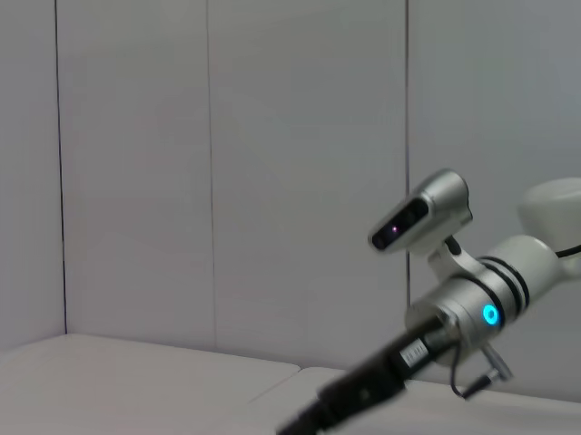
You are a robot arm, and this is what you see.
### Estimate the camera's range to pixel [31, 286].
114.6 cm

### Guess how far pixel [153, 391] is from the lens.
85.3 cm

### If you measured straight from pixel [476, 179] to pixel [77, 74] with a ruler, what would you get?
84.4 cm

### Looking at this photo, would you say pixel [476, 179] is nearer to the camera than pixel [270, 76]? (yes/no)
yes

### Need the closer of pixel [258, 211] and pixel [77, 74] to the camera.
pixel [258, 211]

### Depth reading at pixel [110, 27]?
114.7 cm

